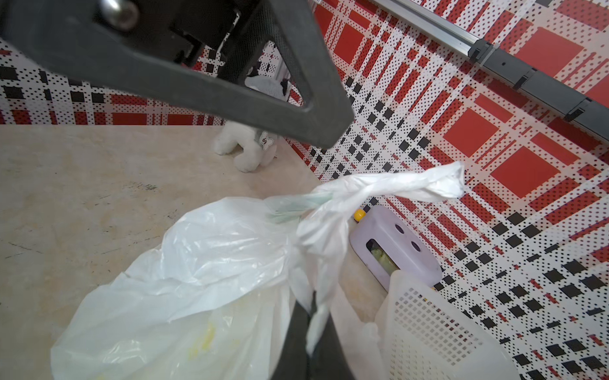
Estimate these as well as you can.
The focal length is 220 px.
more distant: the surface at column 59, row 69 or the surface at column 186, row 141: the surface at column 186, row 141
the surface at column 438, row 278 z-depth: 46.5 centimetres
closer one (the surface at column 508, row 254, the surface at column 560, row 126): the surface at column 560, row 126
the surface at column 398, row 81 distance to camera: 52.2 centimetres
